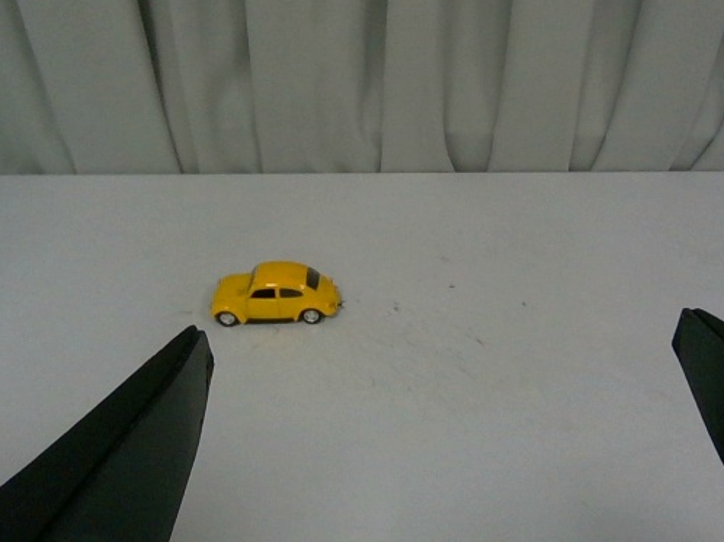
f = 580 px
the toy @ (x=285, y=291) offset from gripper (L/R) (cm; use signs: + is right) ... -7.5
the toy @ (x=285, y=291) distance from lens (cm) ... 44.6
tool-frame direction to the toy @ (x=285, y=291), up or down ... down
